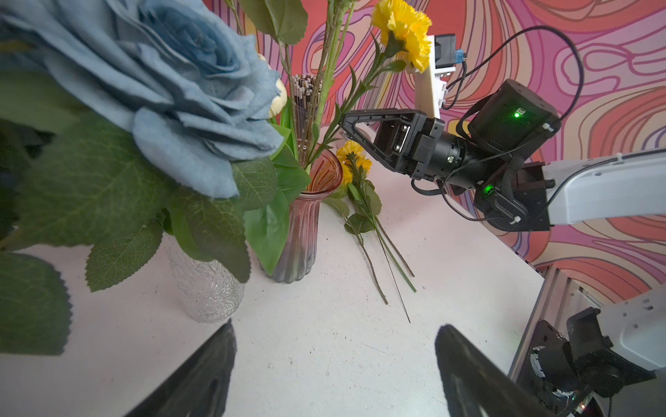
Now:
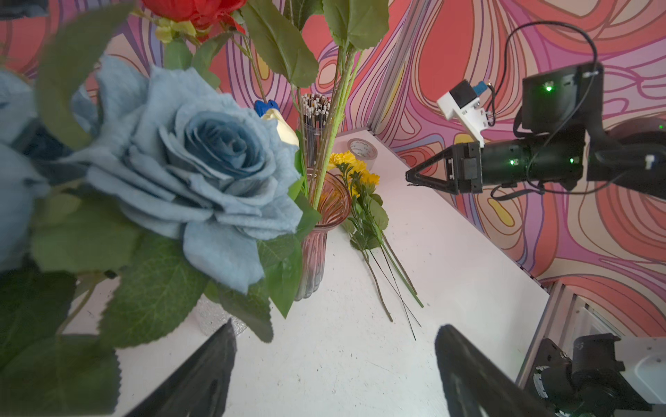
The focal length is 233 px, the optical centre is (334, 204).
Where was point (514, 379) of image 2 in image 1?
[511, 360]
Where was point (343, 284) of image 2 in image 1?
[337, 267]
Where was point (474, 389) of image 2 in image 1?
on the gripper
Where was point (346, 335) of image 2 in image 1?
[340, 318]
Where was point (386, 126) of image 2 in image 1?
hidden
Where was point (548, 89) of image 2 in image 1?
moved
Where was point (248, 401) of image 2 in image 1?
[237, 384]
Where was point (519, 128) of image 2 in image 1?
moved
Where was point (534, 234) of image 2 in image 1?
hidden
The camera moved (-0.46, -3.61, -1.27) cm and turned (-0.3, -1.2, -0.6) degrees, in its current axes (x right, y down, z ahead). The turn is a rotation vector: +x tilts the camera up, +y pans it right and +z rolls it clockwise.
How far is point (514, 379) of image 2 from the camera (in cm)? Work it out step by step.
Match in image 1: (511, 360)
Lens distortion: small, but non-square pixels can throw off triangulation
Depth ≈ 43.1 cm
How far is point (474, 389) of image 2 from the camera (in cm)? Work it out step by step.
Match in image 1: it moves with the camera, so can't triangulate
Depth ≈ 7.0 cm
